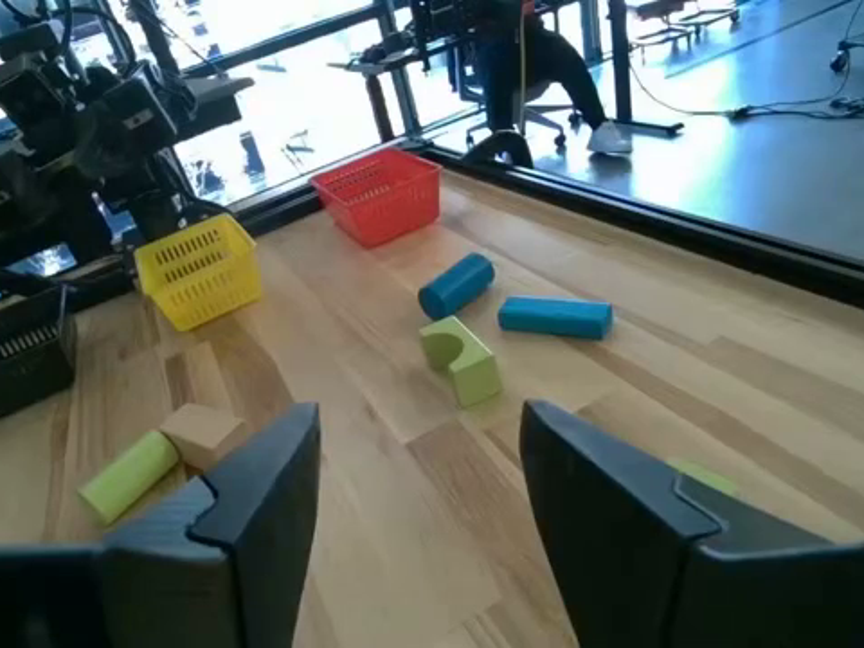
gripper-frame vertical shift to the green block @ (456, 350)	down 0.100 m
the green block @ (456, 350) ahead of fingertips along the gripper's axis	0.270 m
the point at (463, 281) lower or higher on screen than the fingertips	higher
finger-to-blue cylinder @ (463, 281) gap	0.366 m
